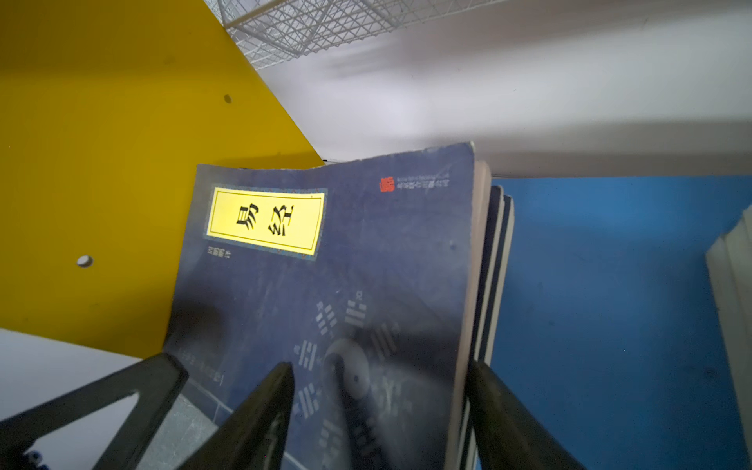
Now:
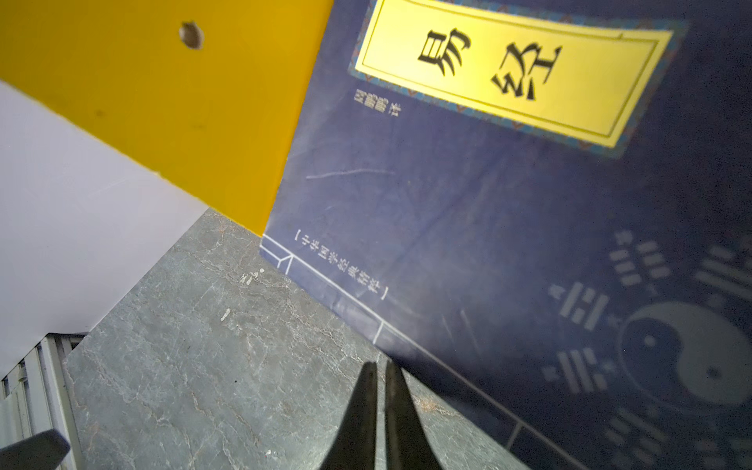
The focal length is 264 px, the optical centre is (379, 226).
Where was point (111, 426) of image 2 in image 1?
out of view
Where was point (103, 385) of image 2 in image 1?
out of view
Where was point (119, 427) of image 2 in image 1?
out of view
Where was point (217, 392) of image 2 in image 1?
out of view
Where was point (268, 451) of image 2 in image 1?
out of view
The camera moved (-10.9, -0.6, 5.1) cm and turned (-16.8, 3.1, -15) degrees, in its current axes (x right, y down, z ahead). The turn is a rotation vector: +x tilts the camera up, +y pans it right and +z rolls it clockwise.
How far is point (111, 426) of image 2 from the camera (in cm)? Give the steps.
Match in image 1: out of view, so can't triangulate
Estimated depth ≈ 33.3 cm
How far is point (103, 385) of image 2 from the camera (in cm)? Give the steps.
Match in image 1: out of view, so can't triangulate
Estimated depth ≈ 35.8 cm
